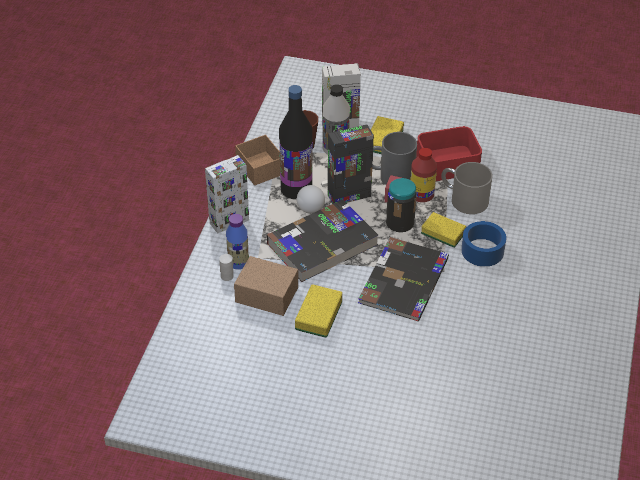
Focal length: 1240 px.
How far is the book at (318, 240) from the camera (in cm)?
296.8
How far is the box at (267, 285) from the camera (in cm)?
273.7
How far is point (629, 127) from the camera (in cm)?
312.1
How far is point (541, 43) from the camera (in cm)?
472.8
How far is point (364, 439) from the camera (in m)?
2.452
